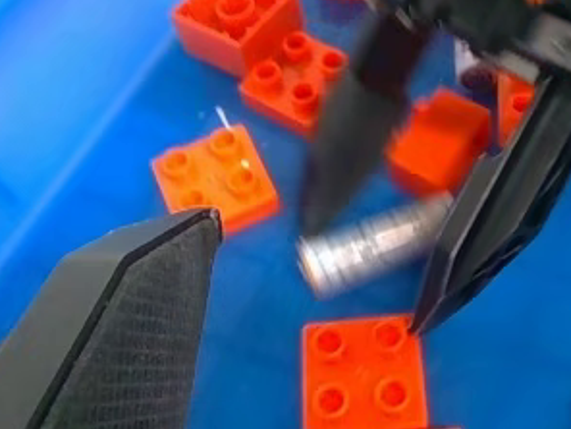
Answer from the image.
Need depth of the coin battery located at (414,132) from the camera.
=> no coin battery in view
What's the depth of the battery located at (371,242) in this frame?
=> 0.219 m
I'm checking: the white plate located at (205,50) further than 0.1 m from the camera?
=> not found
